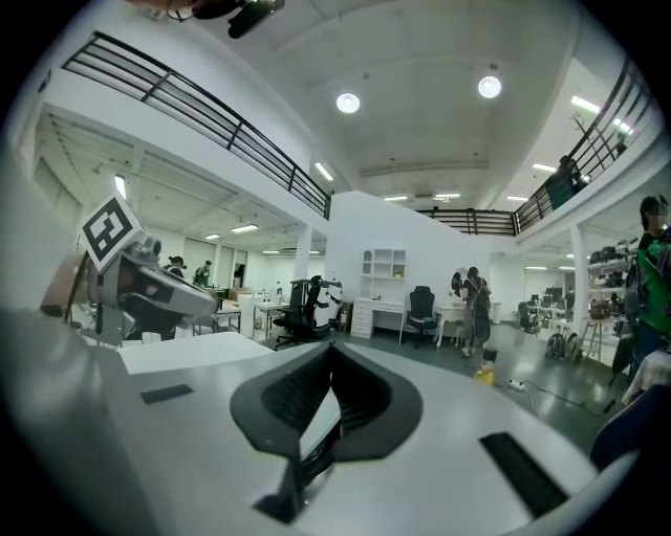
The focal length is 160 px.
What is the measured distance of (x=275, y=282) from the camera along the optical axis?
671.3 centimetres

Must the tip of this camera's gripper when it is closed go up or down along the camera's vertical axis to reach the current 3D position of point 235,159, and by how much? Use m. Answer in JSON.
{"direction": "up", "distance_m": 1.761}

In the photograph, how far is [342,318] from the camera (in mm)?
3215

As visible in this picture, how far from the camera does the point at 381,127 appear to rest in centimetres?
404.3

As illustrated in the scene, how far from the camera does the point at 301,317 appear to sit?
2165mm

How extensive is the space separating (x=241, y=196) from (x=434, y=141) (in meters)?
6.097

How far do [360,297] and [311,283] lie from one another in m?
1.643

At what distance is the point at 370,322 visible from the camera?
3001 millimetres

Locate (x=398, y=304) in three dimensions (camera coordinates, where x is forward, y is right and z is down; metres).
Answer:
(2.920, 1.218, 0.750)

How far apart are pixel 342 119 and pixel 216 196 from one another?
4.338m

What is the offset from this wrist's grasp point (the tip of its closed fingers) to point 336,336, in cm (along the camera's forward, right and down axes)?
(284.2, 0.0, 134.0)

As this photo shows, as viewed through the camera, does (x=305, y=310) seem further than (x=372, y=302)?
No

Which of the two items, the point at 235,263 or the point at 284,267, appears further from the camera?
the point at 284,267

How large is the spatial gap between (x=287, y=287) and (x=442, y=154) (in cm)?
845.9

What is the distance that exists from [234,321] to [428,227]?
460.9 centimetres

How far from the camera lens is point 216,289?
169.38 inches

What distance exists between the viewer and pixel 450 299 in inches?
107.26

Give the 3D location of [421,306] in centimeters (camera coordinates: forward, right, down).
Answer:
(297.8, 176.3, 83.6)

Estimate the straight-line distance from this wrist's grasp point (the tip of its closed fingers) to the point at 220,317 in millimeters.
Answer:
2656

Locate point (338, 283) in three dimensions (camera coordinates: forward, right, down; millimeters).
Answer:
(3588, 40, 399)

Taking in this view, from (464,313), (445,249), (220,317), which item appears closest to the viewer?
(220,317)

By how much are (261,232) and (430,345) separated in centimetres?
522.3

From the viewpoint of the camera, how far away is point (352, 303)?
3405 millimetres

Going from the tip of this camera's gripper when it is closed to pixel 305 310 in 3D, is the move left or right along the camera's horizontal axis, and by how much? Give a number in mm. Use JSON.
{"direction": "left", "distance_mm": 425}

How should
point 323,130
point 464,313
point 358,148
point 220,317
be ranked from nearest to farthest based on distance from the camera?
point 220,317 < point 464,313 < point 323,130 < point 358,148

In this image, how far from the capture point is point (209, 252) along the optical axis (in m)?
5.353

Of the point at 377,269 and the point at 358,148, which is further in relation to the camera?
the point at 358,148
